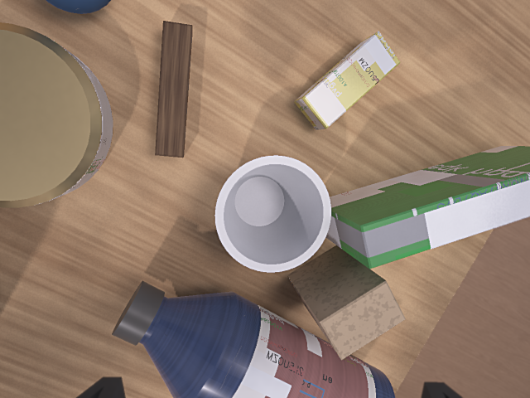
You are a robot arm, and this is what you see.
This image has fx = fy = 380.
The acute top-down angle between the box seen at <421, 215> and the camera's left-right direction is 15 degrees.
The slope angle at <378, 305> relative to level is 0 degrees.
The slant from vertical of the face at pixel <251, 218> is 90 degrees.
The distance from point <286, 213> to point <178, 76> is 10 cm.
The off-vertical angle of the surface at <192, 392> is 54 degrees.
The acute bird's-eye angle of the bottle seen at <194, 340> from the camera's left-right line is 32 degrees.
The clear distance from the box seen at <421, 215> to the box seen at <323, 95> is 4 cm.
